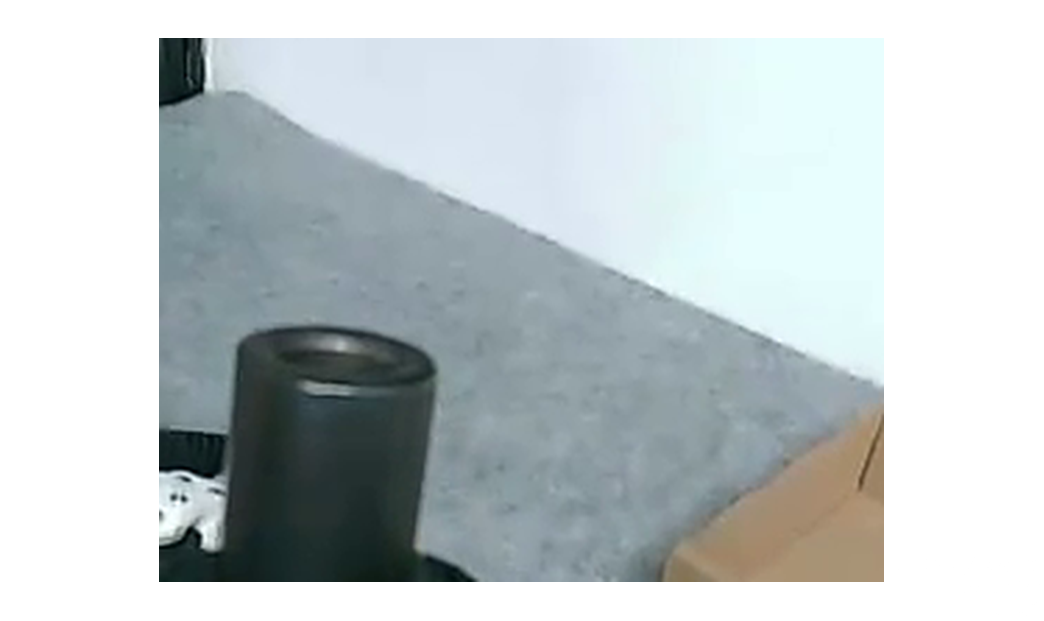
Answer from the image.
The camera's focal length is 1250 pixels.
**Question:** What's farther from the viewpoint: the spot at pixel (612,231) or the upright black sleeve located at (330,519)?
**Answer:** the spot at pixel (612,231)

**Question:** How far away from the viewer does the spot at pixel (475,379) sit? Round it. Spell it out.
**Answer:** fifty-nine centimetres

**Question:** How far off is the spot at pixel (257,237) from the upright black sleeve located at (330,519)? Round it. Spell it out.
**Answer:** sixty centimetres

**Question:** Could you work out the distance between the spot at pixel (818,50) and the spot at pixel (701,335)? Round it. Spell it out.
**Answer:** fifteen centimetres

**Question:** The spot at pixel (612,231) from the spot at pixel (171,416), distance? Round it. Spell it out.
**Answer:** twenty-seven centimetres

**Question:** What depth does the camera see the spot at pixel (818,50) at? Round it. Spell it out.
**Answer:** fifty-eight centimetres

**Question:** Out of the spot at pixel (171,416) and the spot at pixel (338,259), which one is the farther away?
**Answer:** the spot at pixel (338,259)

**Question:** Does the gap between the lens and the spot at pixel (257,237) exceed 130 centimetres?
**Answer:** no

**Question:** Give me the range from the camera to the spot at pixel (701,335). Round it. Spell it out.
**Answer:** sixty-four centimetres

